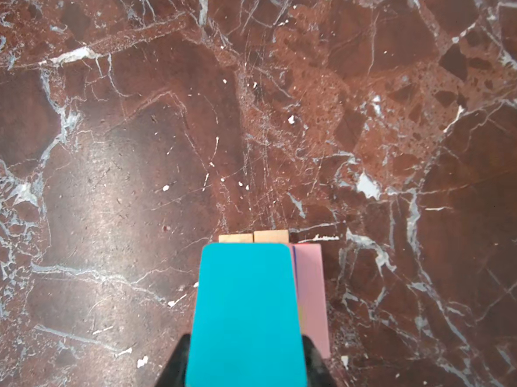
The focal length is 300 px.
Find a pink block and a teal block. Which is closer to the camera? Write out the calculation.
Pink block: pixel (306, 252), depth: about 18.0 cm
Teal block: pixel (244, 376), depth: about 7.6 cm
Depths: 7.6 < 18.0
Closer to the camera: teal block
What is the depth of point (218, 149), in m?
0.242
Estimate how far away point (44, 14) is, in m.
0.271
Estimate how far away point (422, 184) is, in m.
0.232
